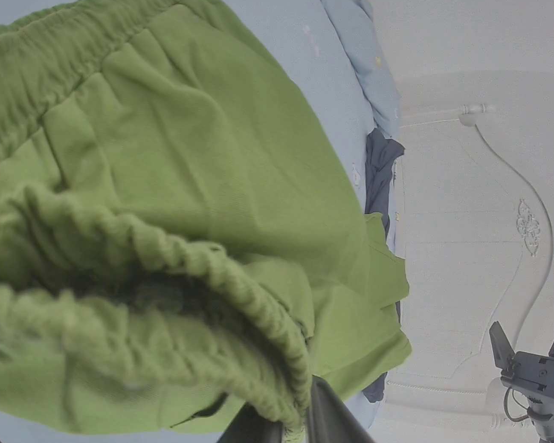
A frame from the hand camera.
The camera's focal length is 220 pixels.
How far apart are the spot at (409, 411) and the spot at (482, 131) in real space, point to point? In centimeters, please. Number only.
125.6
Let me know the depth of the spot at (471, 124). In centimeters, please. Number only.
83.3
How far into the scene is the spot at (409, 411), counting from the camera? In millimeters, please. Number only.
500
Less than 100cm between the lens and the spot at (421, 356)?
Yep.
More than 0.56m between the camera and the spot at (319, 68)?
Nope.
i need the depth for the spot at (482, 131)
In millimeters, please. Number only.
787
